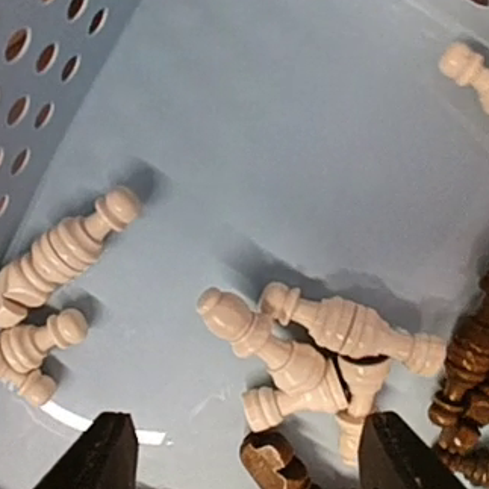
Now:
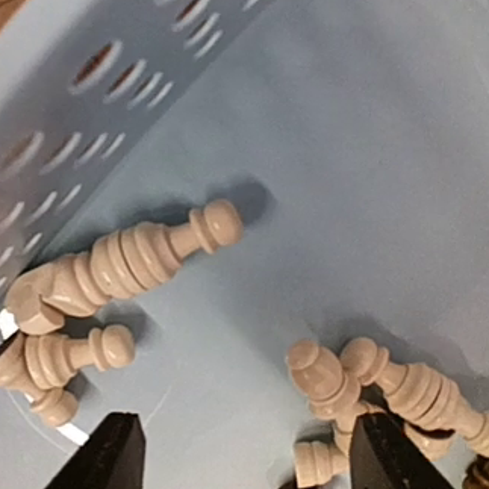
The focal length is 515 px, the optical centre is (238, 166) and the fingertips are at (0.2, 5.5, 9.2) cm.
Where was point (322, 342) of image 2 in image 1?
[239, 293]
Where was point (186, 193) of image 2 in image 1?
[97, 188]
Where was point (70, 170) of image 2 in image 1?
out of view
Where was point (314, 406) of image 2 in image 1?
[233, 346]
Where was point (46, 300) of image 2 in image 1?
[5, 295]
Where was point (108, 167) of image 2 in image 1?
[32, 178]
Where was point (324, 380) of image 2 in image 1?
[233, 321]
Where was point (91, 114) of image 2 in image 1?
out of view
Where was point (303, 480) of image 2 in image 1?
[254, 423]
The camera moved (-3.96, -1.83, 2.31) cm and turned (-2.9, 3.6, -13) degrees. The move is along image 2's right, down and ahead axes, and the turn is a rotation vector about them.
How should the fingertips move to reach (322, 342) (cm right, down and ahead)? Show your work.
Same point in image 1: (239, 293)
Lens distortion: significant, but it mostly cancels in the depth
Corrected for the turn = (239, 293) rotated by (2.9, -3.6, 13) degrees = (182, 260)
Disparity in x = 182 - 322 = -140 px
Pixels from centre = 182 - 238 = -56 px
Depth = (focal length * move right - pixels from centre * move ahead) / disparity = (515 * (-3.96) - (-56) * 2.31) / (-140) = (-2039.4 - (-129.36)) / (-140) = -1910.04 / (-140) = 13.6 cm
Right of the camera ≈ 2.3 cm
Down from the camera ≈ 4.9 cm
Offset = (right, down, depth) - fingertips = (2.3, 4.9, 13.6) - (0.2, 5.5, 9.2) = (2.1, -0.6, 4.4) cm
If I closed now, would that point be between the fingertips? no
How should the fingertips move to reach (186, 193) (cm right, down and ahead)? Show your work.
Same point in image 1: (97, 188)
Lens distortion: small
Corrected for the turn = (97, 188) rotated by (2.9, -3.6, 13) degrees = (63, 126)
Disparity in x = 63 - 186 = -123 px
Pixels from centre = 63 - 238 = -175 px
Depth = (focal length * move right - pixels from centre * move ahead) / disparity = (515 * (-3.96) - (-175) * 2.31) / (-123) = (-2039.4 - (-404.25)) / (-123) = -1635.15 / (-123) = 13.3 cm
Right of the camera = (x - centre x) * depth / focal length = (186 - 238) * 13.3 / 515 = -1.3 cm
Down from the camera = (y - centre y) * depth / focal length = (193 - 166) * 13.3 / 515 = 0.7 cm
Offset = (right, down, depth) - fingertips = (-1.3, 0.7, 13.3) - (0.2, 5.5, 9.2) = (-1.5, -4.8, 4.1) cm
If I closed now, would that point be between the fingertips? no
